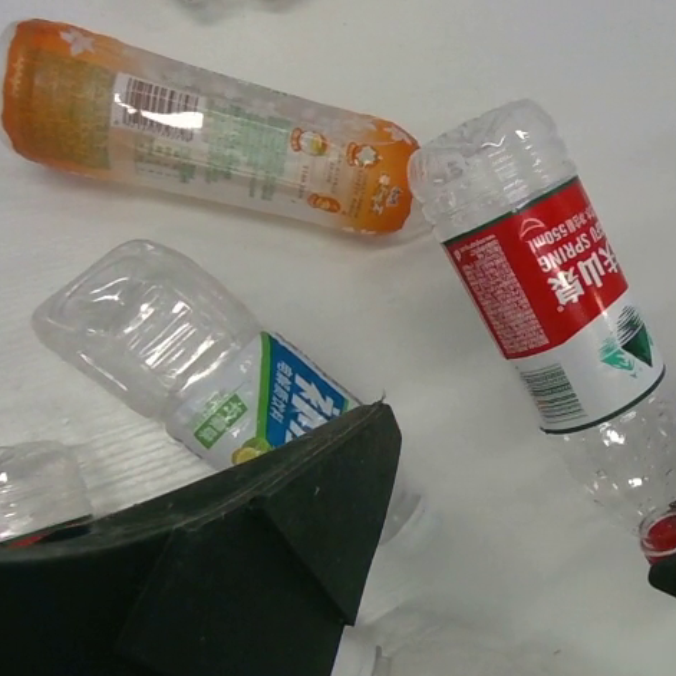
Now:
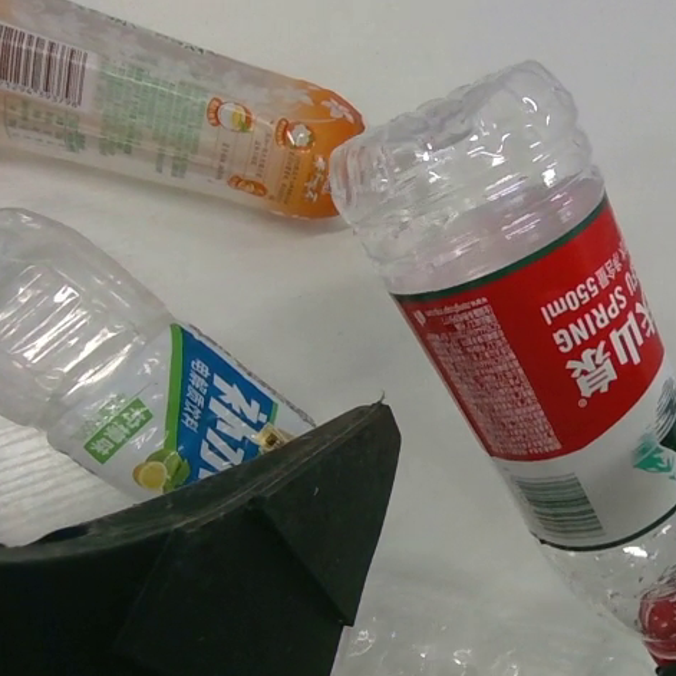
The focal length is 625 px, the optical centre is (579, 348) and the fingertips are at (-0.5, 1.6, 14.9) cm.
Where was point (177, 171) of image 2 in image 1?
[266, 193]
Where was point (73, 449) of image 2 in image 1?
[186, 437]
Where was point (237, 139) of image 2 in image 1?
[315, 162]
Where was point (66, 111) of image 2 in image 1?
[181, 145]
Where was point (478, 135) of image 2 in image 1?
[494, 143]
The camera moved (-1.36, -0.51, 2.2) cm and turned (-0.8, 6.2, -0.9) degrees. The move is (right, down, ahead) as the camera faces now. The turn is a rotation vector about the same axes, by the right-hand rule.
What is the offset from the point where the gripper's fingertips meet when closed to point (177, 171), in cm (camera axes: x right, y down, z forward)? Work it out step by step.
In image 1: (266, 193)
Lens distortion: small
Without the rotation = (266, 193) rotated by (0.8, -6.2, 0.9) degrees = (178, 168)
Shift in y = 168 - 171 = -3 px, too small to triangulate
Estimated depth ~ 26.6 cm
Right of the camera ~ -17.4 cm
Down from the camera ~ -7.6 cm
From the fingertips = (right, down, depth) - fingertips = (-17.4, -7.6, 26.6) - (-0.5, 1.6, 14.9) = (-16.9, -9.2, 11.7) cm
Between the fingers? no
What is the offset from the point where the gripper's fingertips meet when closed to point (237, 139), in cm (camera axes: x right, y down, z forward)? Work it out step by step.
In image 1: (315, 162)
Lens distortion: small
Without the rotation = (315, 162) rotated by (0.8, -6.2, 0.9) degrees = (233, 137)
Shift in x = 233 - 237 = -4 px, too small to triangulate
Estimated depth ~ 26.9 cm
Right of the camera ~ -14.9 cm
Down from the camera ~ -9.1 cm
From the fingertips = (right, down, depth) - fingertips = (-14.9, -9.1, 26.9) - (-0.5, 1.6, 14.9) = (-14.4, -10.7, 12.0) cm
Between the fingers? no
